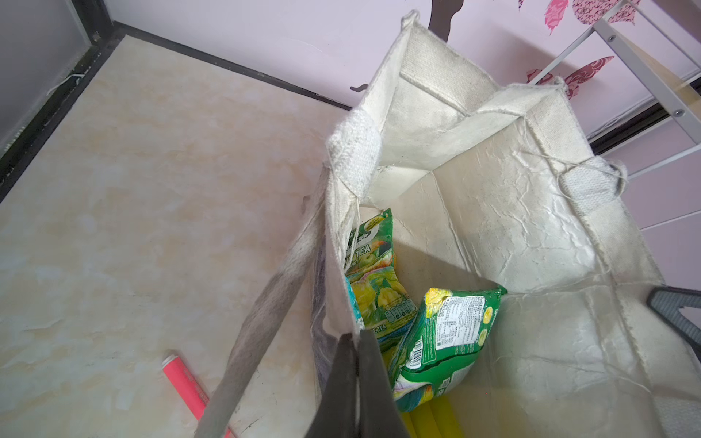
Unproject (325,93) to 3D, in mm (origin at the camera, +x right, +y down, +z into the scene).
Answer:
(-68, -251, 571)

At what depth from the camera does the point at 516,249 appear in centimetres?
24.6

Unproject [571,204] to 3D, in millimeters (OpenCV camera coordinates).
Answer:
(182, -3, 206)

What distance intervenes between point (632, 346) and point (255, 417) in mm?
354

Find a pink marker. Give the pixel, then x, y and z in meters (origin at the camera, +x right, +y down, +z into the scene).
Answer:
(185,382), at (-0.177, 0.170, 0.256)

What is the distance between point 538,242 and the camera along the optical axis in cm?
23.0

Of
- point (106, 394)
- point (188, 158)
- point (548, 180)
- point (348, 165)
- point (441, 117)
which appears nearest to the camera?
point (348, 165)

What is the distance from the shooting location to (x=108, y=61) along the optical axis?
385 millimetres

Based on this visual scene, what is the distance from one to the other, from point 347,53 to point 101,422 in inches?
23.61

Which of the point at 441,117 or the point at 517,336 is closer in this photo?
the point at 441,117

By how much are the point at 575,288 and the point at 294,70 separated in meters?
0.564

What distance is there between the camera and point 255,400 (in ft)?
0.916

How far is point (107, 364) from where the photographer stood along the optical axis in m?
0.247

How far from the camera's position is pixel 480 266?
0.923ft

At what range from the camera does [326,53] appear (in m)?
0.502

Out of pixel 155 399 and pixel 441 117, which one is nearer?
pixel 441 117

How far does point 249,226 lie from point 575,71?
769 mm

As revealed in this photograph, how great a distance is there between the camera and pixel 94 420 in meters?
0.229
